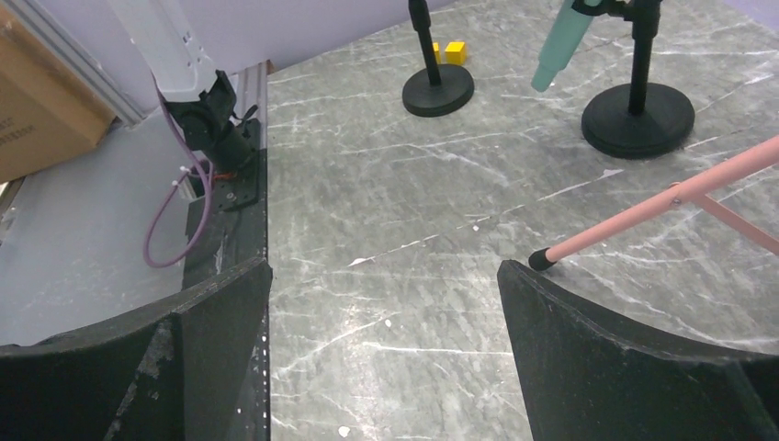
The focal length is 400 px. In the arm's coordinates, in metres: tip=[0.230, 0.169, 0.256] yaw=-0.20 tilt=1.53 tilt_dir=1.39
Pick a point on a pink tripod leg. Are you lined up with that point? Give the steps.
Pink tripod leg: at (758, 158)
Spot straight below the gripper: (466, 413)
Offset right in the picture ≈ 0.193 m
Offset up in the picture ≈ 0.085 m
Picture right, in the arm's axes = (cos(yaw), sin(yaw)) = (cos(-0.20), sin(-0.20)) = (0.980, -0.199)
Picture up, in the arm's axes = (-sin(yaw), cos(yaw)) = (0.199, 0.980)
Move = offset right × picture right + offset up × picture up = 0.193 × (0.980, -0.199) + 0.085 × (0.199, 0.980) = (0.206, 0.045) m
Goal = tip + move = (0.230, 0.169) + (0.206, 0.045) = (0.436, 0.214) m
Length of the move = √(0.206² + 0.045²) = 0.211 m
Lined up (within 0.02 m)? 0.211 ≥ 0.02, so no
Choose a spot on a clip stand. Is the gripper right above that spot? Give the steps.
Clip stand: at (639, 133)
Spot straight below the gripper: (466, 413)
Offset right in the picture ≈ 0.224 m
Offset up in the picture ≈ 0.273 m
Picture right, in the arm's axes = (cos(yaw), sin(yaw)) = (cos(-0.20), sin(-0.20)) = (0.980, -0.199)
Picture up, in the arm's axes = (-sin(yaw), cos(yaw)) = (0.199, 0.980)
Move = offset right × picture right + offset up × picture up = 0.224 × (0.980, -0.199) + 0.273 × (0.199, 0.980) = (0.274, 0.223) m
Goal = tip + move = (0.230, 0.169) + (0.274, 0.223) = (0.504, 0.392) m
Length of the move = √(0.274² + 0.223²) = 0.353 m
Lined up (within 0.02 m)? 0.353 ≥ 0.02, so no
